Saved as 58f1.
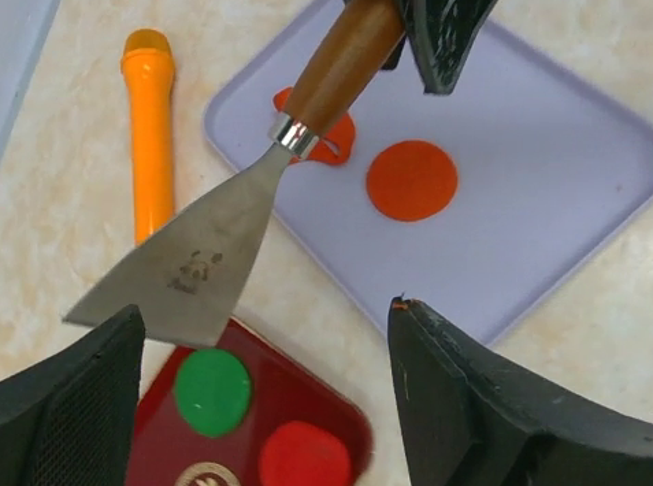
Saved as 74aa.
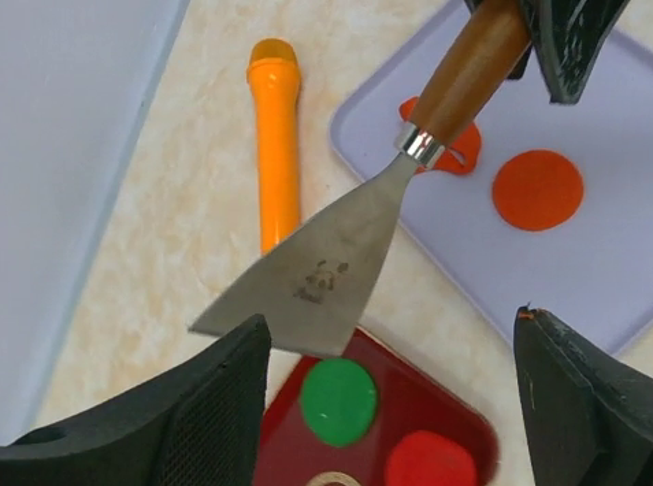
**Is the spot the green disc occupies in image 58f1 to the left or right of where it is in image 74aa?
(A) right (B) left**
(B) left

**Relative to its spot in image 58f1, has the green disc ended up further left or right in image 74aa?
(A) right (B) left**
(A) right

